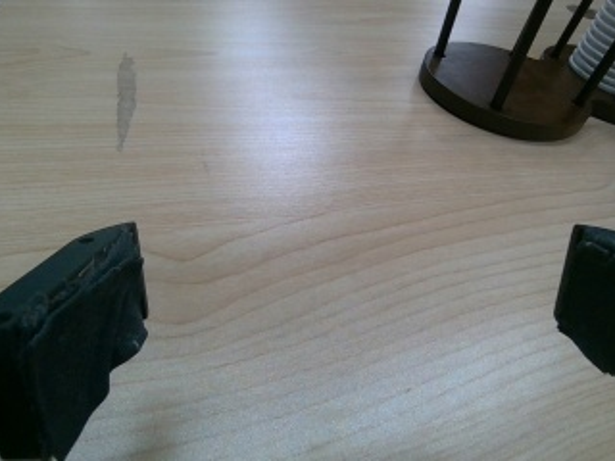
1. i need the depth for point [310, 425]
~114 mm
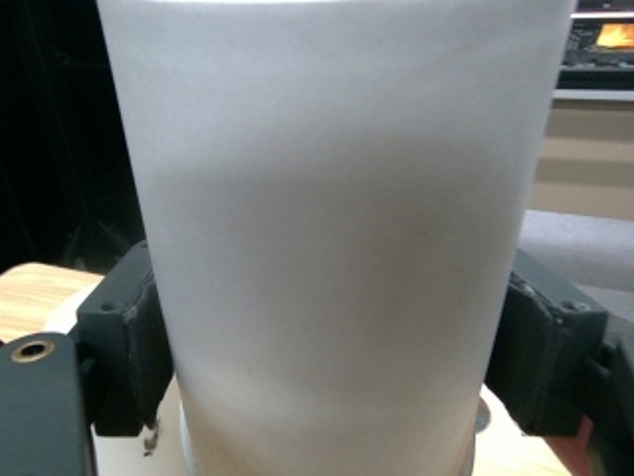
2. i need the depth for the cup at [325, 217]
~47 mm
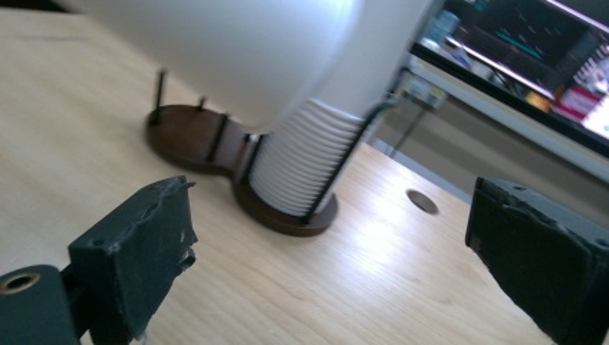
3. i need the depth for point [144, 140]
~284 mm
